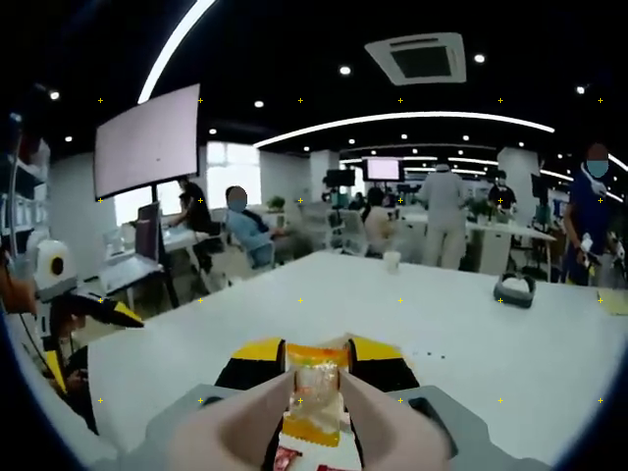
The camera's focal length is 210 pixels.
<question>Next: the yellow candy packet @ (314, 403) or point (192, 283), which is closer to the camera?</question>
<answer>yellow candy packet @ (314, 403)</answer>
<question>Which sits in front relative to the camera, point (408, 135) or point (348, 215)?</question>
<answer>point (348, 215)</answer>
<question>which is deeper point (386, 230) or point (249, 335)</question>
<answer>point (386, 230)</answer>
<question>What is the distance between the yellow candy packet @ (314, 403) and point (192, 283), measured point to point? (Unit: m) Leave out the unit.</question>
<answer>2.70</answer>
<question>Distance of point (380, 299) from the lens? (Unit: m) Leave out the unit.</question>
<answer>0.61</answer>
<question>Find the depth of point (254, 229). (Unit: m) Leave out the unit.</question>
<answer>1.83</answer>
